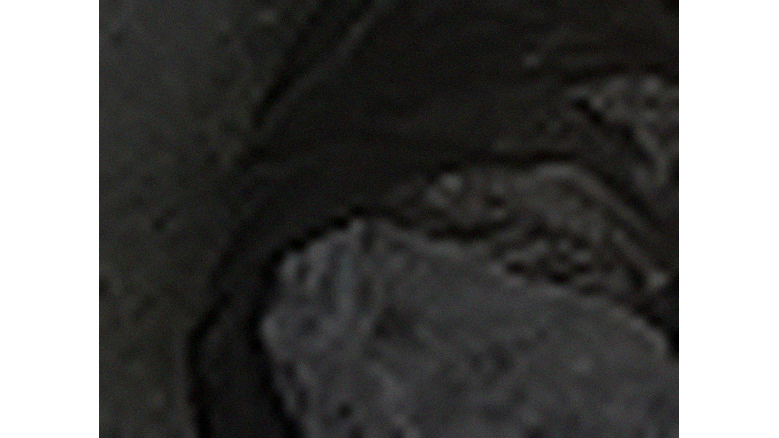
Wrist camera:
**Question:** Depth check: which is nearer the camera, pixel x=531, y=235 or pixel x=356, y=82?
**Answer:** pixel x=531, y=235

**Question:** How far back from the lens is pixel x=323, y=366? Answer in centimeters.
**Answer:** 35.8

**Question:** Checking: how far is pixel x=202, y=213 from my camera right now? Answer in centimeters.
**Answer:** 43.8

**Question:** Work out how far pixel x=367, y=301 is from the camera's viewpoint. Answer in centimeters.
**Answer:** 35.0

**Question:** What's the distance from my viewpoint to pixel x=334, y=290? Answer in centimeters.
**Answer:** 34.8

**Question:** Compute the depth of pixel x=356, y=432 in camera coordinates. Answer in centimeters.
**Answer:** 36.5

